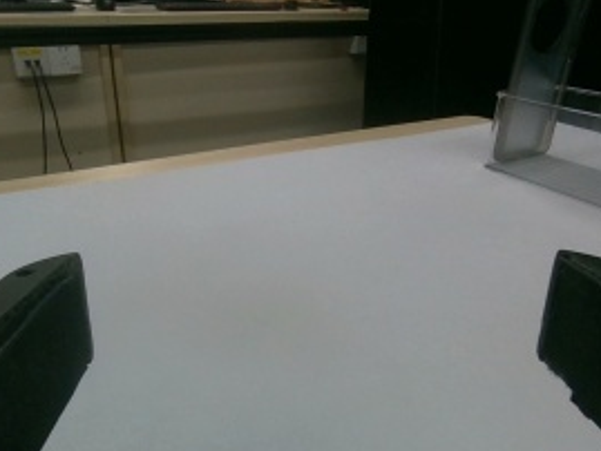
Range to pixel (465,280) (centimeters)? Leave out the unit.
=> 30.9
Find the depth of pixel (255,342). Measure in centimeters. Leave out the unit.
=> 24.2
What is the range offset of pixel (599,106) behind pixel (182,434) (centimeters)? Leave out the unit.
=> 29.6
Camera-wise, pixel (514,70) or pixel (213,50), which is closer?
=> pixel (514,70)
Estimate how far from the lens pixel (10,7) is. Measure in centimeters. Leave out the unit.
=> 123.0
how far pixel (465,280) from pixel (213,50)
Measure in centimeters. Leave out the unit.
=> 144.1
